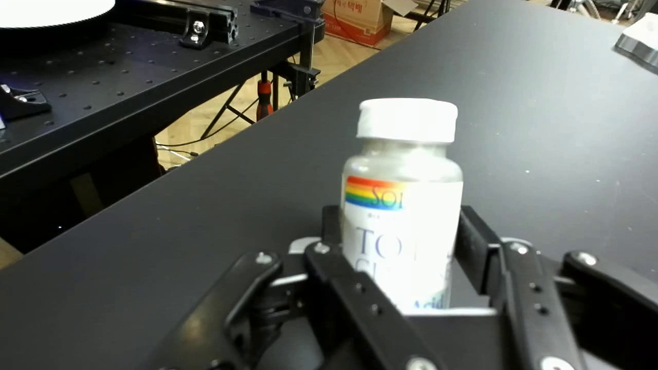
The range from the camera to the point at (288, 287) is 0.114 m.
For the point at (528, 317) versus the point at (529, 118), closer to the camera is the point at (528, 317).
From the viewpoint of this photo, the point at (357, 77) is 0.407 m away.
Measured from the camera, the point at (467, 175) is 0.297 m away.
The actual distance between the point at (357, 77) and the point at (288, 287) is close to 0.330 m.
The point at (366, 80) has a depth from the camera of 0.405 m.
